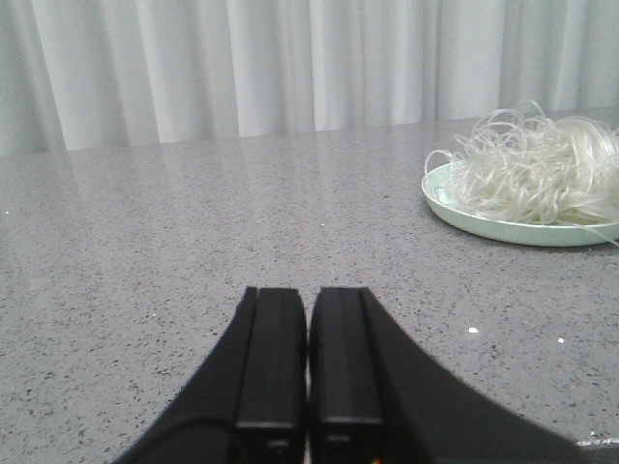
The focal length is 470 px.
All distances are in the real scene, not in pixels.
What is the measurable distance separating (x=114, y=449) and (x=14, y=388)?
0.274ft

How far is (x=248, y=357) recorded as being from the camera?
0.086 m

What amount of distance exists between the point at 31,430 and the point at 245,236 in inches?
8.52

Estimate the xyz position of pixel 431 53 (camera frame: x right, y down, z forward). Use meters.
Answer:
(0.200, -0.258, 0.784)

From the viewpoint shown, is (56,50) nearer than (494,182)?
No

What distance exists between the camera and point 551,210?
1.129 ft

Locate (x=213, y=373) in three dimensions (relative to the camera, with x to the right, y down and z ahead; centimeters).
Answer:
(-1.6, 2.7, 8.0)

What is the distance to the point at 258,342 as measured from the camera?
0.091m

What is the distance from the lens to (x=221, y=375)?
8.0cm

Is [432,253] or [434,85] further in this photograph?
[434,85]

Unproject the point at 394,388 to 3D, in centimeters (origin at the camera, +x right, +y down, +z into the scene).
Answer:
(1.3, 2.7, 7.3)

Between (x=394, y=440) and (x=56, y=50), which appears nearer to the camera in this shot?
(x=394, y=440)

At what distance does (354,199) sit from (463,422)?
0.408m

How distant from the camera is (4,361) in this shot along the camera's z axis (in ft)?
0.892

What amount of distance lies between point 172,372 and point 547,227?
0.261m

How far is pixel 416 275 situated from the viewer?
0.325 metres

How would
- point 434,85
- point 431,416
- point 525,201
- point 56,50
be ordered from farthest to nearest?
point 434,85
point 56,50
point 525,201
point 431,416

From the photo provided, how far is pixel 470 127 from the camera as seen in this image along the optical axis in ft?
2.397

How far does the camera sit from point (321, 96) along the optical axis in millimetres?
772

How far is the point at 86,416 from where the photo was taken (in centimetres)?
22.8

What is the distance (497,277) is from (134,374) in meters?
0.229

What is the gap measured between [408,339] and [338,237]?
0.302 meters

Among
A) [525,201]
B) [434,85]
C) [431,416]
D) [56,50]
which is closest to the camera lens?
[431,416]
